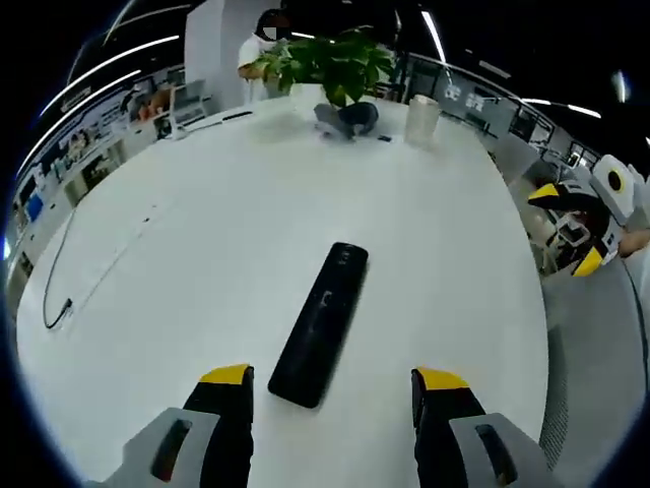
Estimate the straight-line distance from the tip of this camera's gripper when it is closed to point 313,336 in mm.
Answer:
35

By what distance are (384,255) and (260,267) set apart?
129mm

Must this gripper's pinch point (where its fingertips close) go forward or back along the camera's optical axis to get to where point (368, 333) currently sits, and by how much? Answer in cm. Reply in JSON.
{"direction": "forward", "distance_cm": 4.7}

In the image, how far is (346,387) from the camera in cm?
14.2

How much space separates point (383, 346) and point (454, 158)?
0.562m

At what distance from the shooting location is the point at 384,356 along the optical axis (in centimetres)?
16.0

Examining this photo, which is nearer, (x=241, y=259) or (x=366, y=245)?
(x=241, y=259)

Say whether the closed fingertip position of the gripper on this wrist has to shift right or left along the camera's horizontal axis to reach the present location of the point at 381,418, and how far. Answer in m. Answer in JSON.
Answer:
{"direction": "right", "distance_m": 0.036}

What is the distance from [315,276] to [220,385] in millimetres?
138

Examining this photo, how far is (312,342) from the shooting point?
15.2 centimetres

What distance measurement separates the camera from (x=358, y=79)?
1.234 ft

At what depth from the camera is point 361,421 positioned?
126 mm

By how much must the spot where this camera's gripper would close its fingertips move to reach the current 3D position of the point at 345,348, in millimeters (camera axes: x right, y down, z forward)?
(10, 17, 38)

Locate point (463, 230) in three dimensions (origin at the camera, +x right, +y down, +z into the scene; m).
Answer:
(0.187, -0.049, 0.274)

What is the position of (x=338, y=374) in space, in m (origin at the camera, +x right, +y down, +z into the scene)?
(0.002, 0.085, 0.148)

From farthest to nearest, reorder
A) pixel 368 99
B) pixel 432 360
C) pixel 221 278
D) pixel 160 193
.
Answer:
pixel 368 99 → pixel 160 193 → pixel 221 278 → pixel 432 360

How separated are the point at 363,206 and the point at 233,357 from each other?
0.760 ft

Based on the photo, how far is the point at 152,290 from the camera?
0.552 ft

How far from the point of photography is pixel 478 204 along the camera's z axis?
332 millimetres

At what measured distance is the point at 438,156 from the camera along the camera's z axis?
461 mm

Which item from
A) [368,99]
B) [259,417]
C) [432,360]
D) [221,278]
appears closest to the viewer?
[259,417]

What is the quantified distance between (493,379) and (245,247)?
0.956ft

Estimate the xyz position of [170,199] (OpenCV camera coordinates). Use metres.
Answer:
(-0.275, -0.105, 0.264)

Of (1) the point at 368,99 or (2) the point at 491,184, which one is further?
(1) the point at 368,99

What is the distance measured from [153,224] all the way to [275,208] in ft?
0.643

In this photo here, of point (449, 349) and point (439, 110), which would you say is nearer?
point (449, 349)

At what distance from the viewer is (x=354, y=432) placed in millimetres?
120
